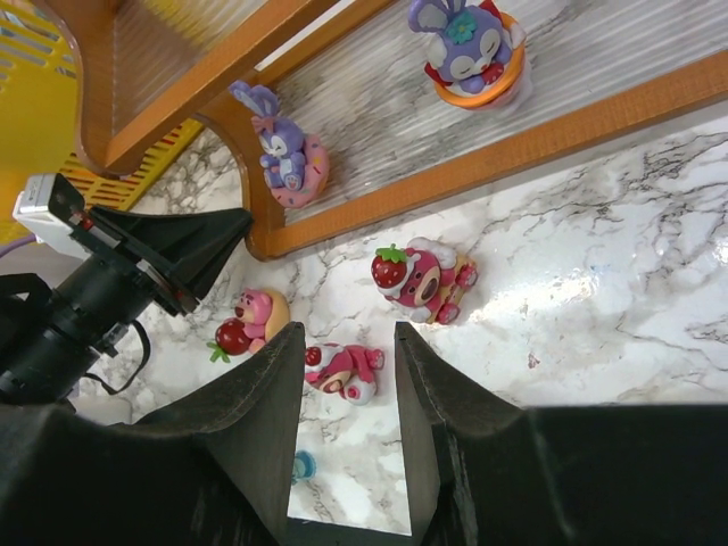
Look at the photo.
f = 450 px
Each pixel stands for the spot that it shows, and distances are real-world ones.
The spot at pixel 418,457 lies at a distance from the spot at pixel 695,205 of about 22.2 centimetres.
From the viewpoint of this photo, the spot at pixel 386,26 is 36.7 centimetres away.
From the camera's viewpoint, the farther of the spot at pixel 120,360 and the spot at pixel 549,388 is the spot at pixel 120,360.
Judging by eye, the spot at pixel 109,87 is 31.1 centimetres from the camera.
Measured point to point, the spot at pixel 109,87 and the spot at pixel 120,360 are 41.1 centimetres apart.
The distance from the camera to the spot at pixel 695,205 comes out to 22.5 centimetres.
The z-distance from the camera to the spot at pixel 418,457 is 8.6 centimetres.
